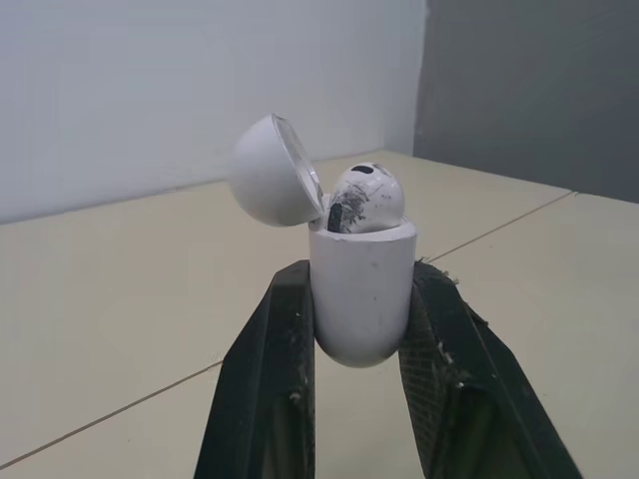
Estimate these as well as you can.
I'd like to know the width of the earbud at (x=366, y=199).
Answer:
about 1.4 centimetres
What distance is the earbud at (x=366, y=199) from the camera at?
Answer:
about 7.1 centimetres
